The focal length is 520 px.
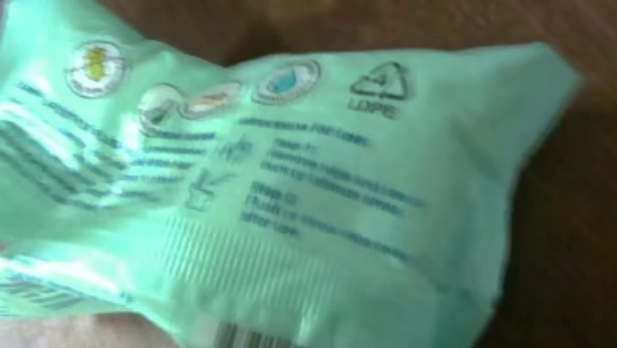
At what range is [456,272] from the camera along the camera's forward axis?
77mm

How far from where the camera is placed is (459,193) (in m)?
0.08

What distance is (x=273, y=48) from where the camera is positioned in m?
0.13

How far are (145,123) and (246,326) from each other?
0.161 ft

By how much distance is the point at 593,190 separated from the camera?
93 millimetres

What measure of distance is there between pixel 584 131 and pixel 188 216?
7.4 cm

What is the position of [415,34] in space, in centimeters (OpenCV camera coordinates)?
(2.4, -3.1, 11.6)

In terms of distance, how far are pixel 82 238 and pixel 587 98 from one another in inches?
3.80

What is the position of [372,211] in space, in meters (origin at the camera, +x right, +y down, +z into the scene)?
(0.009, 0.005, 0.075)

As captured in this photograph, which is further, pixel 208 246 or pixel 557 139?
pixel 557 139

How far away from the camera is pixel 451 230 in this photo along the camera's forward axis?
3.00 inches

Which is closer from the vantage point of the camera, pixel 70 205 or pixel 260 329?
pixel 260 329

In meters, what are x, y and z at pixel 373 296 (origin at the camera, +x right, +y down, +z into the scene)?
(0.009, 0.017, 0.072)

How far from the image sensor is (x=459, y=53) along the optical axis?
0.09m

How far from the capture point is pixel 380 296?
2.86 inches

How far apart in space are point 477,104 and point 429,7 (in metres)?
0.04

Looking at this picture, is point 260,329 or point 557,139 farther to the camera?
point 557,139

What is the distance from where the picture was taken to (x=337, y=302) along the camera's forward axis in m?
0.07

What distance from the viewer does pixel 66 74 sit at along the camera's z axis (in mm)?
112

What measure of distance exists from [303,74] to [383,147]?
2.2 cm

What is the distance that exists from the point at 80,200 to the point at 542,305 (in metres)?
0.09
